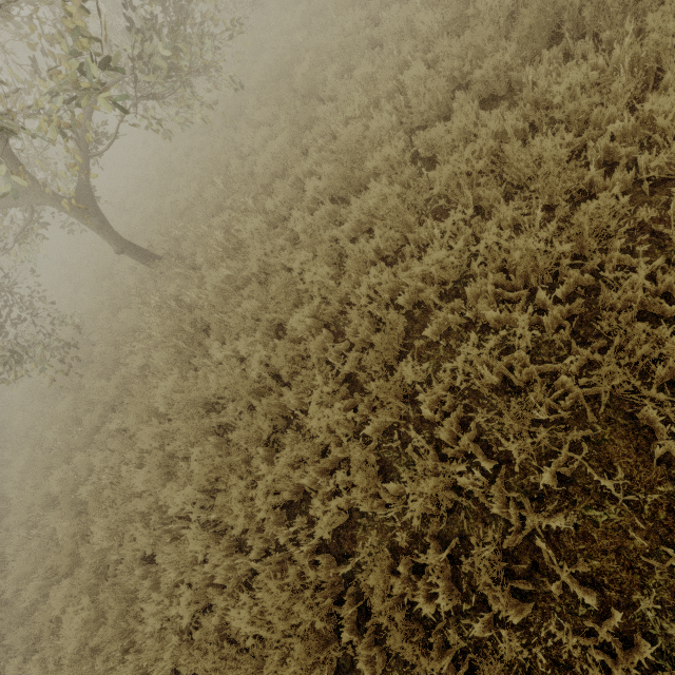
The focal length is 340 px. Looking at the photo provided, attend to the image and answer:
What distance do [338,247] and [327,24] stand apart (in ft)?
25.4

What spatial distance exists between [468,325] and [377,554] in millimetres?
2657

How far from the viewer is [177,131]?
13.7 metres

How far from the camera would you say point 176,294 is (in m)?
8.32

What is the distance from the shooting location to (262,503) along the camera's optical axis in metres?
4.11

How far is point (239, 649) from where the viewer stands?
4.08 meters

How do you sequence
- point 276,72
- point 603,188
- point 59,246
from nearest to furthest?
1. point 603,188
2. point 276,72
3. point 59,246

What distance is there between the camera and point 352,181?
581cm

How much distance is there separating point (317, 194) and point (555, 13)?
4.07m

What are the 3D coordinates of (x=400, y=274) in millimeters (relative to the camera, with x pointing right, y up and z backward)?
(817, 817, -4395)

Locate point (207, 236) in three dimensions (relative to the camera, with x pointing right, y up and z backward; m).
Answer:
(-2.95, 2.28, -7.64)

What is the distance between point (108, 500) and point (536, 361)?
777 cm

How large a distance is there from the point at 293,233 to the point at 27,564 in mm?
8653

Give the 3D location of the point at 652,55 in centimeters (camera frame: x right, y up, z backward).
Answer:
(325, 291, -349)

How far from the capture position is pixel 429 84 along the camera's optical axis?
5191 mm

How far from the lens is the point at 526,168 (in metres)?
3.76

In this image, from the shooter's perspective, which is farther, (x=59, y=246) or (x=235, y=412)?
(x=59, y=246)

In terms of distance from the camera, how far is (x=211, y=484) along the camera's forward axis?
530 centimetres

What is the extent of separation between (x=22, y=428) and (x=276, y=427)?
430 inches

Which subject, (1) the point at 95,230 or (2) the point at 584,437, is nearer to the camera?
(2) the point at 584,437

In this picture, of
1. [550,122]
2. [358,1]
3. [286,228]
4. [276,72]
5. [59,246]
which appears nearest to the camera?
[550,122]

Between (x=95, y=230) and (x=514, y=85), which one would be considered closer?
(x=514, y=85)

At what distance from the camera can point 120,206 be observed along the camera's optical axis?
1387cm
